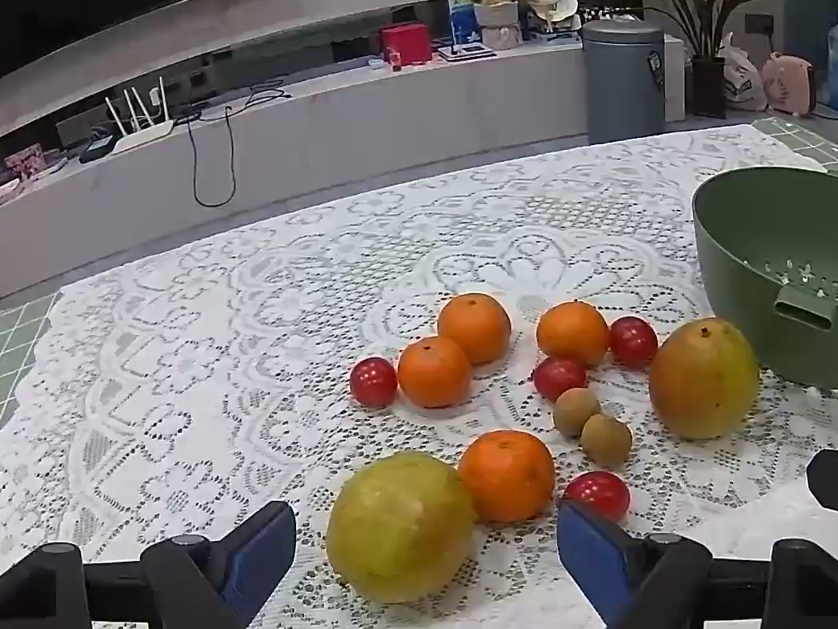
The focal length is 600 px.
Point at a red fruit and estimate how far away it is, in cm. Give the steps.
Pixel: (558, 374)
Endpoints: (535, 387), (582, 364)
Apparent size = √((582 − 535)² + (387 − 364)²) = 52 px
Physical size ≈ 3.1 cm
Depth = focal length × physical size ÷ apparent size = 600 × 3.1 ÷ 52 = 35.8 cm
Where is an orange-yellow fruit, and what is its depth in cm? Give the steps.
Pixel: (473, 320)
Endpoints: (449, 301), (506, 351)
Apparent size = √((506 − 449)² + (351 − 301)²) = 76 px
Physical size ≈ 4.9 cm
Depth = focal length × physical size ÷ apparent size = 600 × 4.9 ÷ 76 = 38.7 cm
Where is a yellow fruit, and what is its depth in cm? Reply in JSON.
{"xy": [704, 374], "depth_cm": 27.6}
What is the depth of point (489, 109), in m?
1.748
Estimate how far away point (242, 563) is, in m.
0.107
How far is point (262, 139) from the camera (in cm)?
164.5
